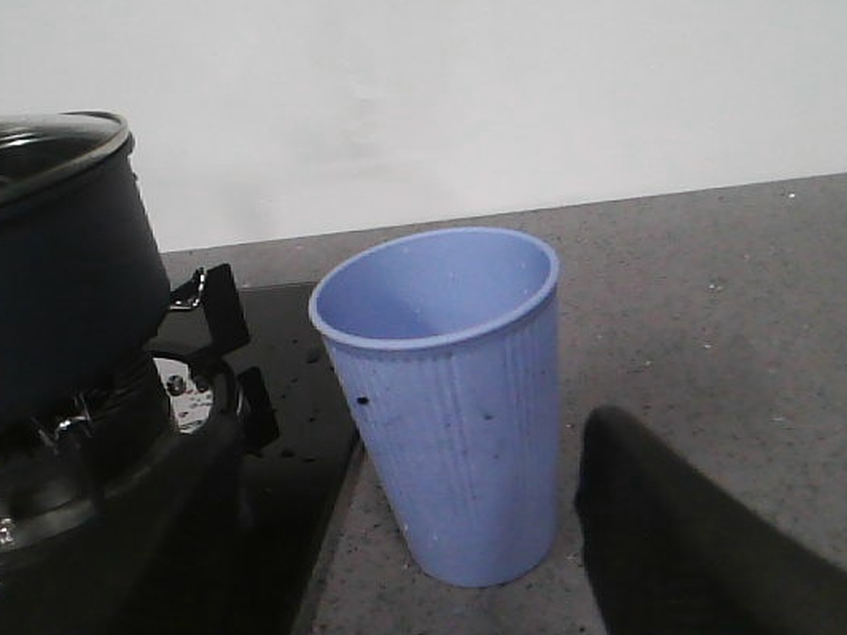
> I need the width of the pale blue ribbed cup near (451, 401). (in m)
Approx. 0.068m.
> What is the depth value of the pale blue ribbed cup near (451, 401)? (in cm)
Approx. 22.8cm.
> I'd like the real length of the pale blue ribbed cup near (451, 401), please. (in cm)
Approx. 12.3cm.
